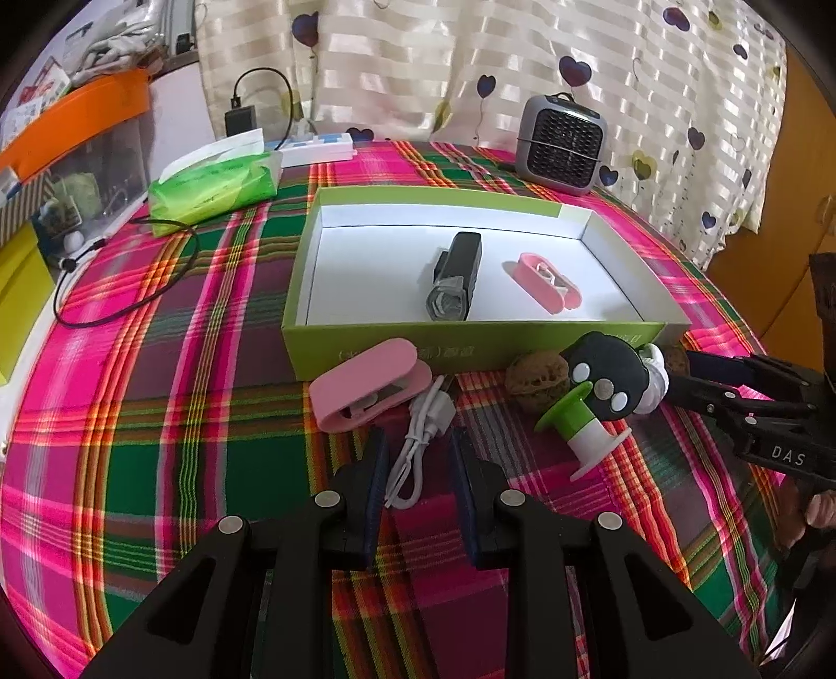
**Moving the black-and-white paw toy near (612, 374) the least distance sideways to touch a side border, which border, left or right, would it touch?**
Right.

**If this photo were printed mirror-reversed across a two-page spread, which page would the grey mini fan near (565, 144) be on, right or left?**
Left.

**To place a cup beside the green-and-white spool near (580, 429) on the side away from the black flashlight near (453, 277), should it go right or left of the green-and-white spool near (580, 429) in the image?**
Right.

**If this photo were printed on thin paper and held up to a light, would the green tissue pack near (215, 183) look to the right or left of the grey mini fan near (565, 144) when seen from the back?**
Right.

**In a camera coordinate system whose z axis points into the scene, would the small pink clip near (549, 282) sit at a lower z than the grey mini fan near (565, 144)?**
Yes.

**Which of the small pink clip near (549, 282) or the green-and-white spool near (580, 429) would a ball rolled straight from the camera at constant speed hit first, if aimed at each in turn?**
The green-and-white spool.

